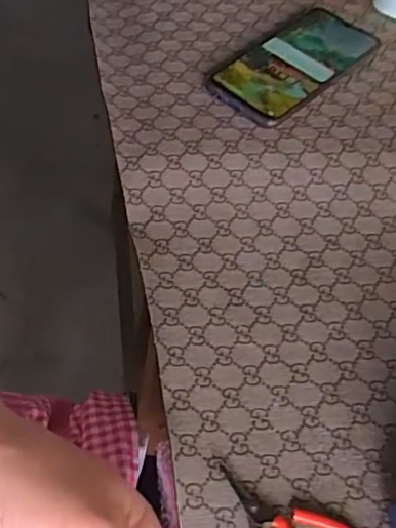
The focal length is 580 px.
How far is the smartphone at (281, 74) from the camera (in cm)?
50.0
